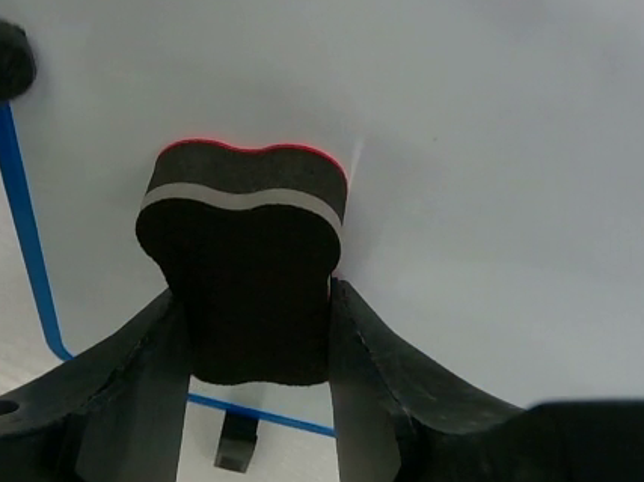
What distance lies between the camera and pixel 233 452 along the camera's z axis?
0.22m

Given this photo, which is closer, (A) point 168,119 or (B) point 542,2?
(B) point 542,2

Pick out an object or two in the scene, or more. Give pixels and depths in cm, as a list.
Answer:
- black eraser [245, 255]: 12.2 cm

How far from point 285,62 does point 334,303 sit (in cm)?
5.3

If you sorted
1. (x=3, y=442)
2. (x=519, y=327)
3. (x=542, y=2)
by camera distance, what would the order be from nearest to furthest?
(x=3, y=442)
(x=542, y=2)
(x=519, y=327)

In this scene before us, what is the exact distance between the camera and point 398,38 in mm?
104

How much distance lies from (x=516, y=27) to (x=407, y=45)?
0.02 metres

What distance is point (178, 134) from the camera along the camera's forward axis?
121 millimetres

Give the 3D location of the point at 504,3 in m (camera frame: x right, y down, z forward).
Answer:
(0.030, -0.039, 0.097)

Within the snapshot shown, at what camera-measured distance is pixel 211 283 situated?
12.8 cm

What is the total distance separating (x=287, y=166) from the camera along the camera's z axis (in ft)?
0.39

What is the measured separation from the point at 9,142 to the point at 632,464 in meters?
0.13

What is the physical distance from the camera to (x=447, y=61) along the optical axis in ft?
0.35

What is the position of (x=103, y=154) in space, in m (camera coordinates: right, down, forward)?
(-0.048, -0.019, 0.127)

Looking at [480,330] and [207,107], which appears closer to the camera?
[207,107]

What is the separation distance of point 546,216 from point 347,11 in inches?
2.46

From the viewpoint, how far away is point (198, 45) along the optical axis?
0.347 ft

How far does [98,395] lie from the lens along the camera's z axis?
0.265 feet
